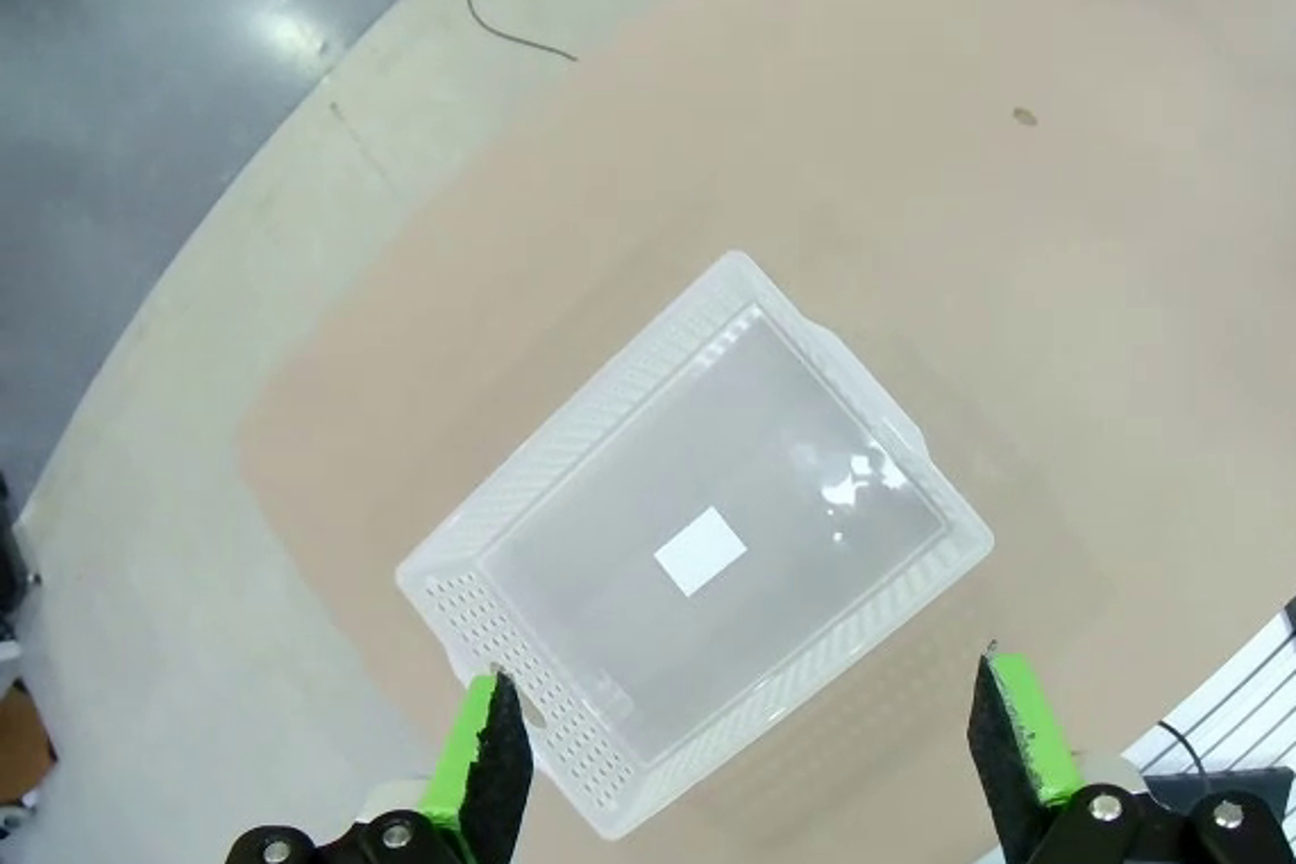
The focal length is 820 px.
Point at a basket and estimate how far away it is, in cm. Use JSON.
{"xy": [566, 427], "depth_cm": 47.3}
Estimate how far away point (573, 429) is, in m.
0.483
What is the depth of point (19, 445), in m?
1.758
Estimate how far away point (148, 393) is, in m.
1.642
